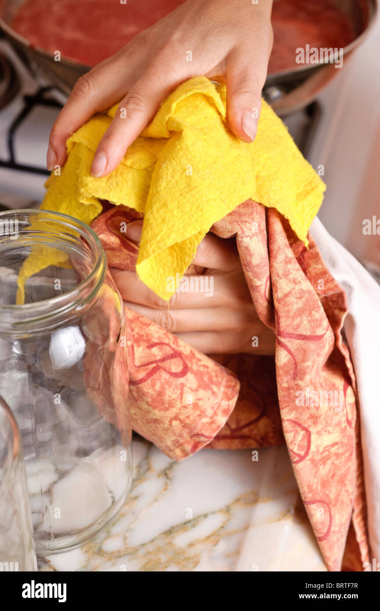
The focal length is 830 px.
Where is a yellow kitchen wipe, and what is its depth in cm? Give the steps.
Position in the image: (188, 177)
Edges: (46, 194), (308, 165)
Apparent span = √((308 - 46)² + (194 - 165)²) = 264 px
Real span ≈ 21.0 cm
Distance from the camera = focal length × real span / apparent span = 830 × 21.0 / 264 = 66.0 cm
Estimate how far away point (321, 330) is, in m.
0.70
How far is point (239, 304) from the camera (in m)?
0.75
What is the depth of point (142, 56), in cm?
74.7
